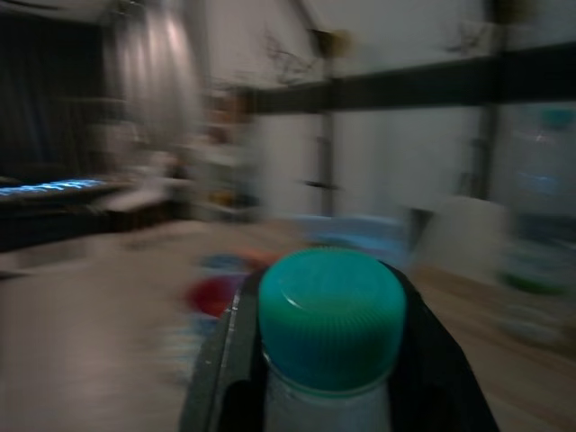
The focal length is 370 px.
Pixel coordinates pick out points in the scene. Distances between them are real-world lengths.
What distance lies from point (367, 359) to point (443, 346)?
15mm

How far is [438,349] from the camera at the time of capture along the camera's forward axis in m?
0.07

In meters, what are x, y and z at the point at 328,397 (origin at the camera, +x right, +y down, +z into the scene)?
(0.007, 0.033, 0.065)

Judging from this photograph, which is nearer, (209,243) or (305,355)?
(305,355)

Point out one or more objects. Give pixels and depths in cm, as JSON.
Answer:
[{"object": "teal cap", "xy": [332, 310], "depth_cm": 6.4}]

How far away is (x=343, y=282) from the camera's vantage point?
71 millimetres

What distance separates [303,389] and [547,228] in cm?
46.4

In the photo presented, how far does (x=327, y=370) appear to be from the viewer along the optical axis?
6.2 centimetres

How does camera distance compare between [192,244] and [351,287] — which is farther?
[192,244]

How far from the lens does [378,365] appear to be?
64mm

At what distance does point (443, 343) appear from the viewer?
67mm

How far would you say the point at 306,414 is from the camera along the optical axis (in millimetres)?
68

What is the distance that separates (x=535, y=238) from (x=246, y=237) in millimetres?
637

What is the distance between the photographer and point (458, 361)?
0.214ft

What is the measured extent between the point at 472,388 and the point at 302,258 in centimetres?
3.9

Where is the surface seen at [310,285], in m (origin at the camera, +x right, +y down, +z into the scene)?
(0.004, 0.014, 0.070)

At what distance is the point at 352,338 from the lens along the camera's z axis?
6.1 cm
